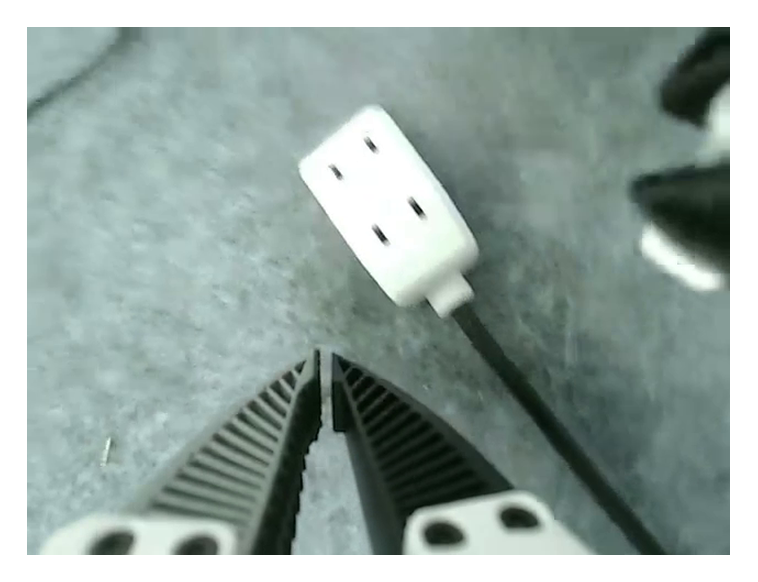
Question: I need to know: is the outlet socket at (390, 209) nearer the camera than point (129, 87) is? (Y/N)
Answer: Y

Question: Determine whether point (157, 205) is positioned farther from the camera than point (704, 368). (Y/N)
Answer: Y

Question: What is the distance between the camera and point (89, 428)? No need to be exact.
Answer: 17 centimetres

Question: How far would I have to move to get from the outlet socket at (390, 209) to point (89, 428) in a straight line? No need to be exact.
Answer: 13 centimetres

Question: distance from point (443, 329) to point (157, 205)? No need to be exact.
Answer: 11 centimetres

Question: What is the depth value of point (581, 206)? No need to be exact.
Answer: 14 centimetres

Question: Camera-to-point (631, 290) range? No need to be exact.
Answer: 14 centimetres

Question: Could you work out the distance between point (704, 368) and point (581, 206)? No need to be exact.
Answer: 5 centimetres

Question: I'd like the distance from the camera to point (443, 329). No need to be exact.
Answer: 15 centimetres

